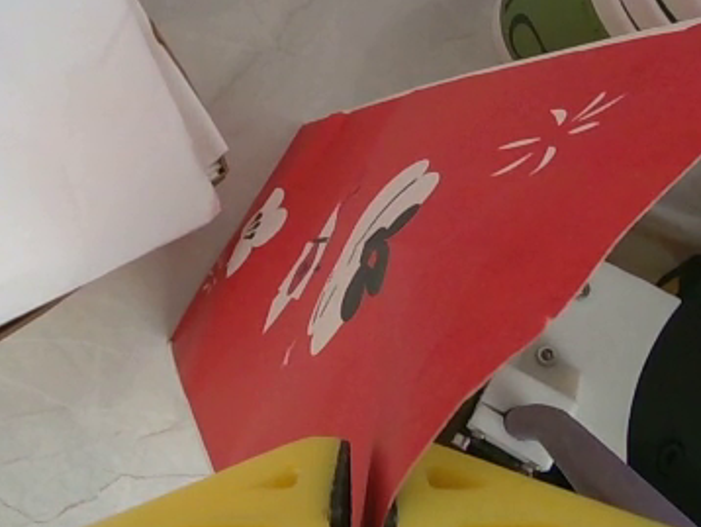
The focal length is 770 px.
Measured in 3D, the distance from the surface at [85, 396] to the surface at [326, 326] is twenty centimetres.
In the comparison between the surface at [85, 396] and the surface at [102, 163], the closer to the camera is the surface at [102, 163].
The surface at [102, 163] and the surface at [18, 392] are eleven centimetres apart.
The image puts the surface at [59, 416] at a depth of thirty-one centimetres.
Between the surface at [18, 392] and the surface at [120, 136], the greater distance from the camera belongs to the surface at [18, 392].
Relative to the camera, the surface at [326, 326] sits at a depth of fifteen centimetres.
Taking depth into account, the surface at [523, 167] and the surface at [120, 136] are eighteen centimetres apart.
